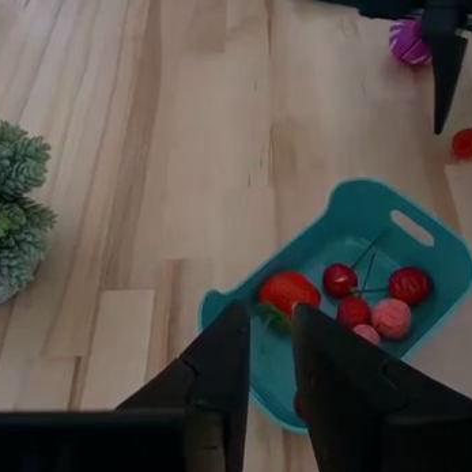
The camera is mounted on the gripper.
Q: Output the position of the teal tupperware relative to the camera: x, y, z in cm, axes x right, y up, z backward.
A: (9.7, 2.9, -30.9)
